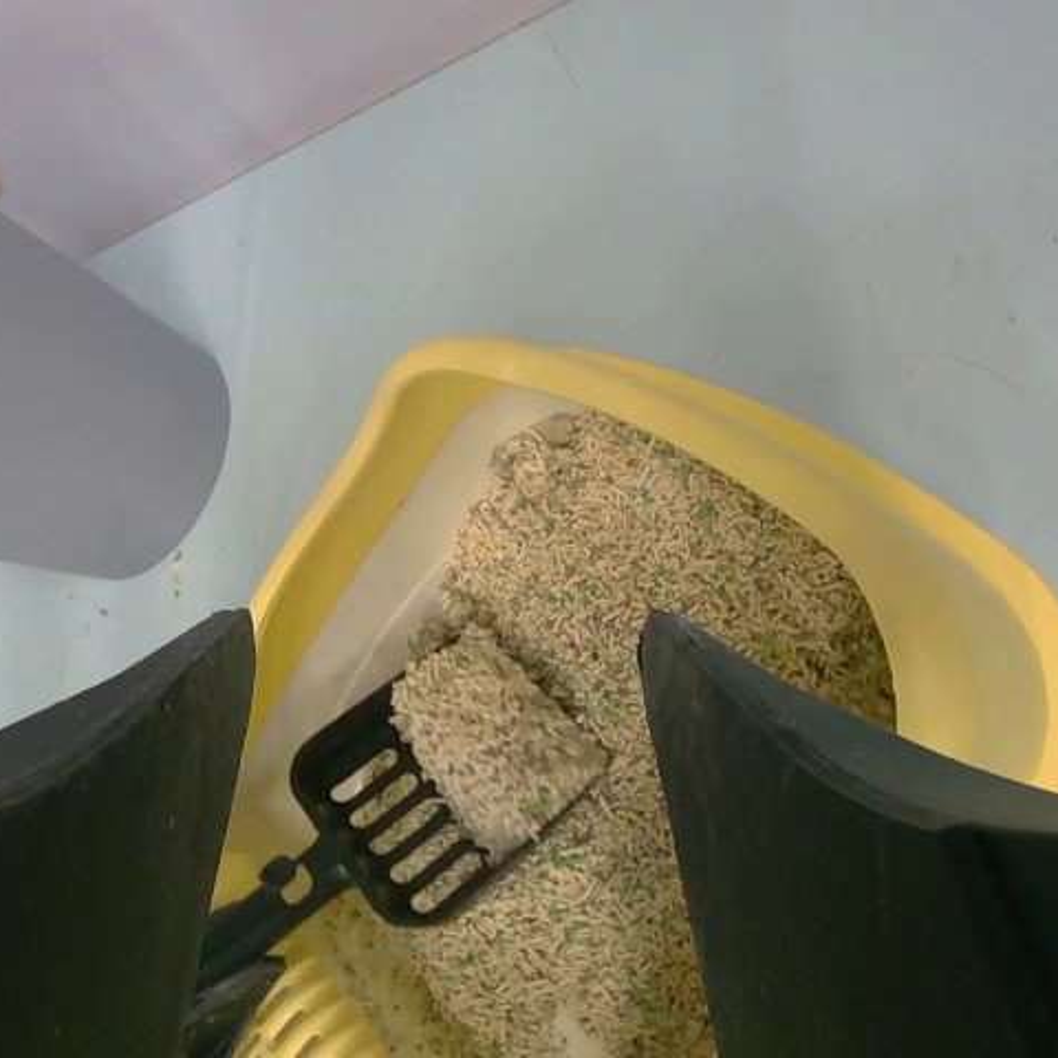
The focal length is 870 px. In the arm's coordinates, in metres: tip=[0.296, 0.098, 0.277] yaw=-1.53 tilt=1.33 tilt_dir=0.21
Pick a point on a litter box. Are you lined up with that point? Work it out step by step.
Litter box: at (995, 684)
Where the gripper would land, going straight down: (813, 778)
Gap right in the image ~ 0.073 m
Gap up in the image ~ 0.010 m
Image right, in the arm's axes = (cos(yaw), sin(yaw)) = (cos(-1.53), sin(-1.53)) = (0.041, -0.999)
Image up, in the arm's axes = (-sin(yaw), cos(yaw)) = (0.999, 0.041)
Move = gap right * image right + gap up * image up = 0.073 * (0.041, -0.999) + 0.010 * (0.999, 0.041) = (0.013, -0.073) m
Target = tip + move = (0.296, 0.098) + (0.013, -0.073) = (0.309, 0.025) m
Distance to move = sqrt(0.013**2 + (-0.073)**2) = 0.074 m
Lined up (within 0.02 m)? 0.074 >= 0.02, so no
